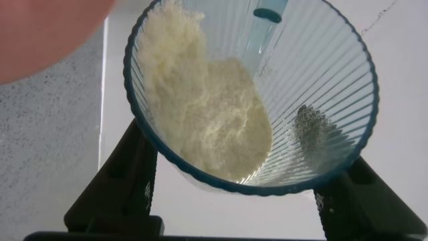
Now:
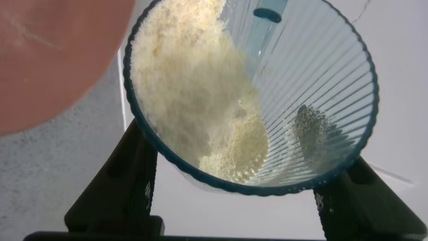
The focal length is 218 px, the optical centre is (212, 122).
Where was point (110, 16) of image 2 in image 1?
out of view
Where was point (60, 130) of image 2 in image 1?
[25, 99]
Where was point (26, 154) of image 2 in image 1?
out of view
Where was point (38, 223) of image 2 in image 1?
out of view
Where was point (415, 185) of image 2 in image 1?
hidden
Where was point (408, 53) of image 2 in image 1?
[408, 72]
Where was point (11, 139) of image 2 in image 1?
out of view
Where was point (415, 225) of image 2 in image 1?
on the gripper
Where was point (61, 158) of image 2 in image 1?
[23, 130]
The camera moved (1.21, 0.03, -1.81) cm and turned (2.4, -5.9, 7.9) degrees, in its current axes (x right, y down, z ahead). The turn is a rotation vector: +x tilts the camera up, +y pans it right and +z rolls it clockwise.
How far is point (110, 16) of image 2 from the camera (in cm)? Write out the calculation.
Match in image 1: out of view, so can't triangulate
Depth by eye ≈ 14.0 cm
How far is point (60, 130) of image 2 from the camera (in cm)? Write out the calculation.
Match in image 1: (25, 99)
Lens distortion: small
Corrected for the turn = (25, 99) rotated by (-2.4, 5.9, -7.9) degrees = (60, 132)
Shift in y = 132 − 130 = 2 px, too small to triangulate
Depth by eye ≈ 23.7 cm
